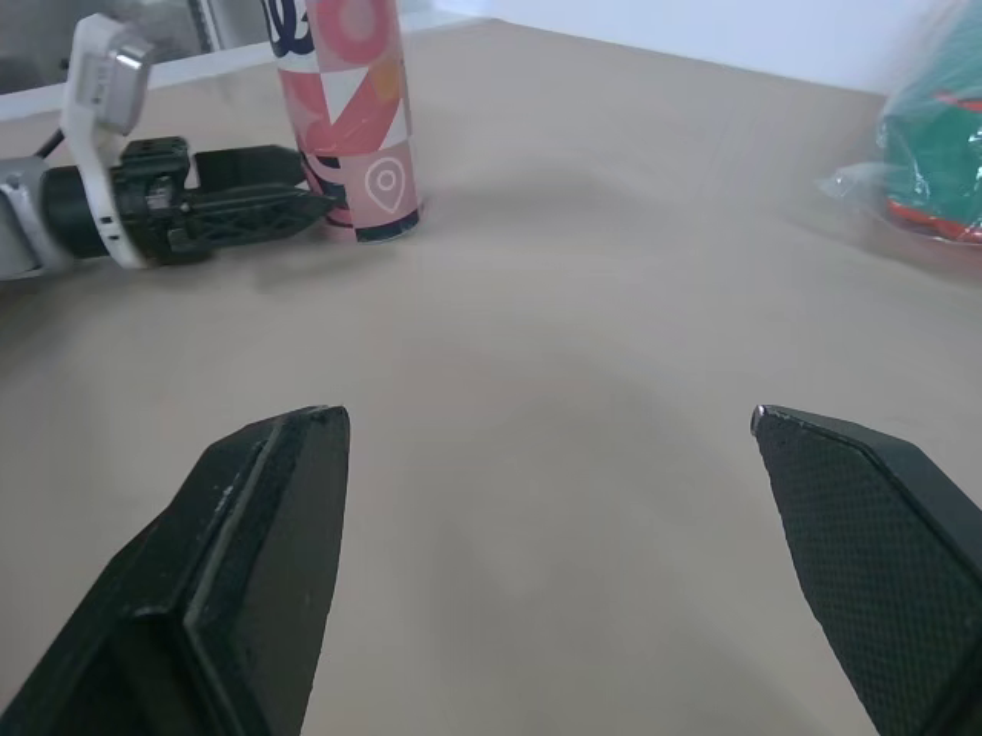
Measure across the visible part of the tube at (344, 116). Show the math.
True size ≈ 6.1 cm
Endpoints: (292, 124), (409, 108)
Apparent size = √((409 - 292)² + (124 - 108)²) = 118 px
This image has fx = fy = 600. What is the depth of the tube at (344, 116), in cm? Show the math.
Depth = focal length × true size / apparent size = 600 × 6.1 / 118 = 31.0 cm
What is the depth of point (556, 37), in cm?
71.0
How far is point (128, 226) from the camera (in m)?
0.294
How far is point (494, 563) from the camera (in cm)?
17.5
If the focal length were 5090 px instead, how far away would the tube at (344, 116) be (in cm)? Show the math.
Depth = focal length × true size / apparent size = 5090 × 6.1 / 118 = 263.1 cm
